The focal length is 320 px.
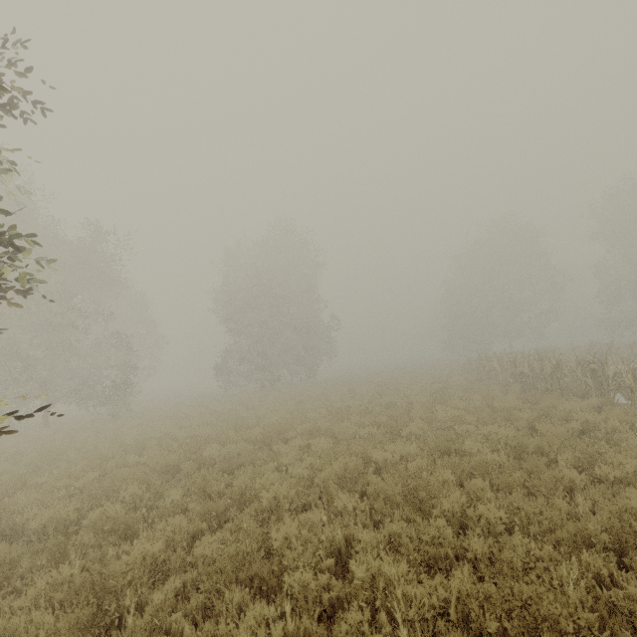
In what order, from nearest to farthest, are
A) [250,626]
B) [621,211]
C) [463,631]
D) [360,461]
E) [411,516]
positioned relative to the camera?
1. [463,631]
2. [250,626]
3. [411,516]
4. [360,461]
5. [621,211]

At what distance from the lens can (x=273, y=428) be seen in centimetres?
1198

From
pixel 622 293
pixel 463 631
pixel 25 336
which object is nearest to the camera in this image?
pixel 463 631

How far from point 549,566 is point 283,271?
32.6 m

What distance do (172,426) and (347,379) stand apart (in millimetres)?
17861

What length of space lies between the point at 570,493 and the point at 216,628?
5.82 m

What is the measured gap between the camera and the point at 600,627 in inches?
110

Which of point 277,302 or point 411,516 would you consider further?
point 277,302

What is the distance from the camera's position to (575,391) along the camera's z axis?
1221 centimetres

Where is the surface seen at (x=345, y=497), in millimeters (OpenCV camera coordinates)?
(469, 3059, 5453)

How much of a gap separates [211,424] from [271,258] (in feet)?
76.2

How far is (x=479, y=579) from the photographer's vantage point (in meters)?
3.96

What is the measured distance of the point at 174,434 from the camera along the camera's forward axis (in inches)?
534

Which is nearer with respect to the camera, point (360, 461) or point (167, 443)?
point (360, 461)

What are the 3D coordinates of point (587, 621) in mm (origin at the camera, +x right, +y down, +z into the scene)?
(2321, 2613, 2746)

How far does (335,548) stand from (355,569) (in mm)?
716

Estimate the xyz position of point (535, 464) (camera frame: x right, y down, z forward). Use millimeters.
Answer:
(4030, 2702, 5902)

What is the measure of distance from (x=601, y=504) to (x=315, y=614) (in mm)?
4696

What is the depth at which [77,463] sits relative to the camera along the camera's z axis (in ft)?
35.7

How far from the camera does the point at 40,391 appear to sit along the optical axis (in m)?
18.5

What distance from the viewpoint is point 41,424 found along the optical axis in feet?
70.6
